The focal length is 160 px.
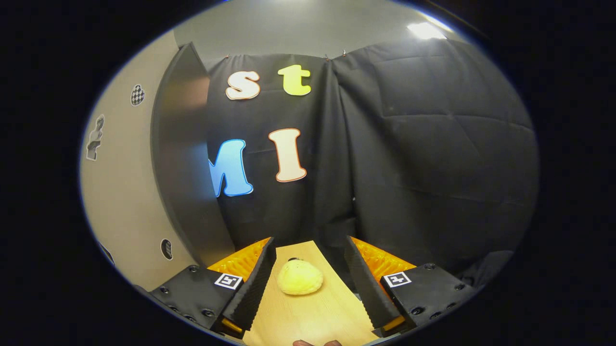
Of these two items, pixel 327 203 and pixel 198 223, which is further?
pixel 327 203

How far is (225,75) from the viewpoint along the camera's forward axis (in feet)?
1.849

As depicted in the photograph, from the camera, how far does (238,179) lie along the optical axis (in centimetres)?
68.7

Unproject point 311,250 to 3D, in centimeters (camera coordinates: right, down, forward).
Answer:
(1.5, 43.5, 71.4)

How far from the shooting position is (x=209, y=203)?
419mm

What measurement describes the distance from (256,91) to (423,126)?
2.754ft

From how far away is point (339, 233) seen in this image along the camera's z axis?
35.37 inches

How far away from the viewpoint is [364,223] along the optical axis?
0.778 m

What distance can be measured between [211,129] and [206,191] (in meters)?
0.382

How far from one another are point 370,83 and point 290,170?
0.701 m

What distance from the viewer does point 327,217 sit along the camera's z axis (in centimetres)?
89.7

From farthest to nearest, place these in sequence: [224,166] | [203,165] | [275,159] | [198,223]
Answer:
[275,159], [224,166], [203,165], [198,223]

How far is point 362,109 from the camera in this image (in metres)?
0.708

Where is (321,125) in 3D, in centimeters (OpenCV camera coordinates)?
(7.1, -33.3, 83.1)

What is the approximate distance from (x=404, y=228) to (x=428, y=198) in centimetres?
21.6

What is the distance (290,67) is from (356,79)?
0.425m

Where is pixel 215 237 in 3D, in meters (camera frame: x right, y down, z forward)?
(-0.303, 0.223, 0.393)

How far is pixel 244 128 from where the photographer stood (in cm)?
67.5

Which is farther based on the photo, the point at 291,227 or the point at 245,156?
the point at 291,227

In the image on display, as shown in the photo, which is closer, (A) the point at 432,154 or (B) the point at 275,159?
(A) the point at 432,154

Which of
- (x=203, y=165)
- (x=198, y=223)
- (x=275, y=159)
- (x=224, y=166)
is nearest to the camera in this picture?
(x=198, y=223)

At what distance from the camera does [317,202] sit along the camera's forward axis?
883 millimetres

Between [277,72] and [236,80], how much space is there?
25.8 centimetres
